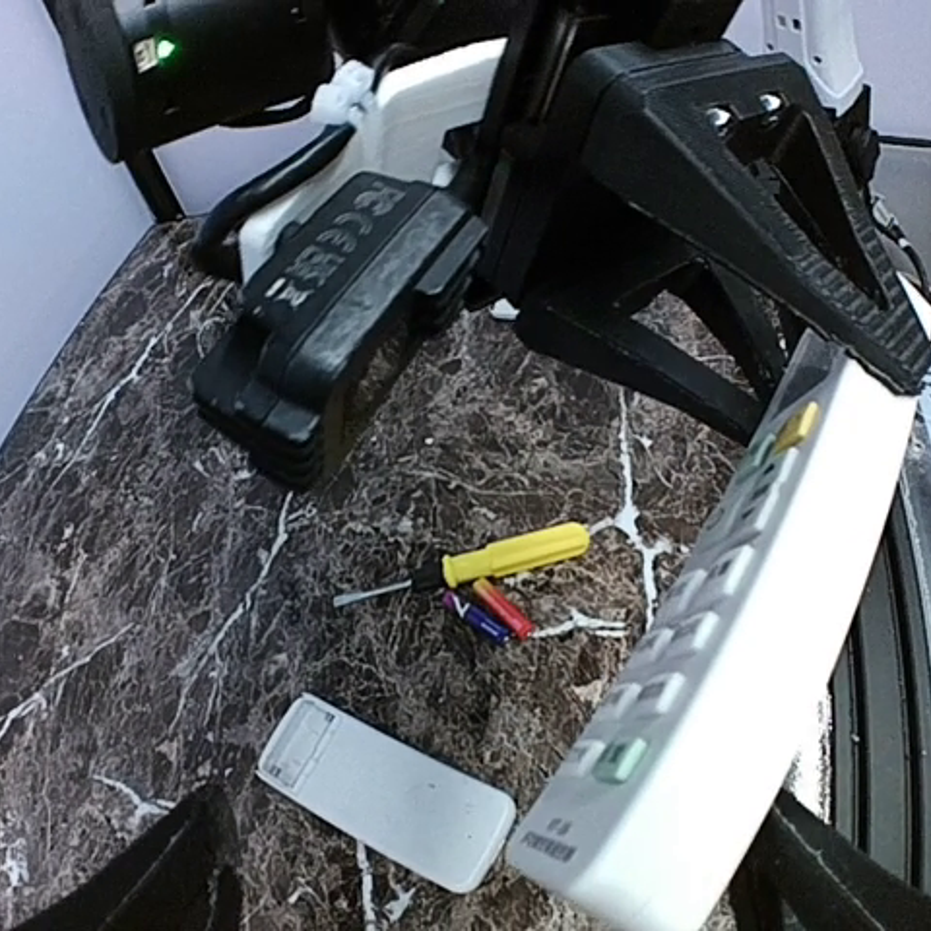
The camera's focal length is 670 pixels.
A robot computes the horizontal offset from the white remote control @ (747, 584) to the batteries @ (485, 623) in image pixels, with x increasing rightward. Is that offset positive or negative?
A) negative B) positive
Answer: A) negative
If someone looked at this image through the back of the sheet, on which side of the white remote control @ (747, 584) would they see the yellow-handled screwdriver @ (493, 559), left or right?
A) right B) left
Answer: A) right
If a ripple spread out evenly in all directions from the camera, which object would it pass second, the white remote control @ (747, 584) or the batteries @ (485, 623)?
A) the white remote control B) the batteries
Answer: B) the batteries
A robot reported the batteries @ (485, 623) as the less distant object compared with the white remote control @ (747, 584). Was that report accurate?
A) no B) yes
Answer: A) no
